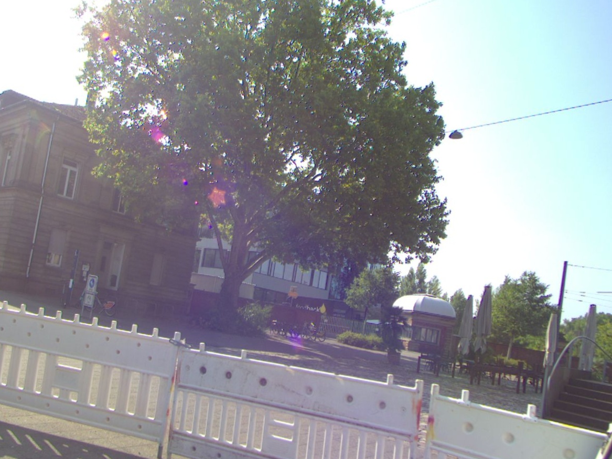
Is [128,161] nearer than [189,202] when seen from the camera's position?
No

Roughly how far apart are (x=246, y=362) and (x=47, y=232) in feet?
63.0

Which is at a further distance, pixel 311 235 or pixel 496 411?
pixel 311 235

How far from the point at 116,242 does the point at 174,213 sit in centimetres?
1240

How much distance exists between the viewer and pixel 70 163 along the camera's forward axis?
32.2m

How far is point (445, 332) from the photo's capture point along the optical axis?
4753cm

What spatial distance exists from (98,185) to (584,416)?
88.6 ft

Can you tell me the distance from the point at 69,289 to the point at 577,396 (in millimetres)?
25774

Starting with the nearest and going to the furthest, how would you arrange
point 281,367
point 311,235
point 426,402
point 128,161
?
point 426,402 < point 281,367 < point 128,161 < point 311,235

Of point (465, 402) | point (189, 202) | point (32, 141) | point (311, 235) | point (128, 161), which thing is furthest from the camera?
point (311, 235)

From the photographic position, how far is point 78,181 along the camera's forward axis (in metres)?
29.0

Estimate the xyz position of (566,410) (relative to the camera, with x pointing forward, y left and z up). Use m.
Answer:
(10.41, -4.92, -3.35)

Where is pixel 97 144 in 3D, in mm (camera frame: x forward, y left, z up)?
(29790, 12362, 4873)

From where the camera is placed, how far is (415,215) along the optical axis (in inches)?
1264

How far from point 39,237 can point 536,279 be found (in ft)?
124

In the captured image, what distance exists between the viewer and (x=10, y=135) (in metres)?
27.8

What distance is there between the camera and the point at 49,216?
27376mm

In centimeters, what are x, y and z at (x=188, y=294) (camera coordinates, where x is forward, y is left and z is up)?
(3556, 828, -439)

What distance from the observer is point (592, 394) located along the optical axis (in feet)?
36.1

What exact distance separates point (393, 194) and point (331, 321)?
16.9 metres

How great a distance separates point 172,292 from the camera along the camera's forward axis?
3428 cm

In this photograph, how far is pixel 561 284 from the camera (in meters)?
45.8

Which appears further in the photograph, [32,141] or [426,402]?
[32,141]
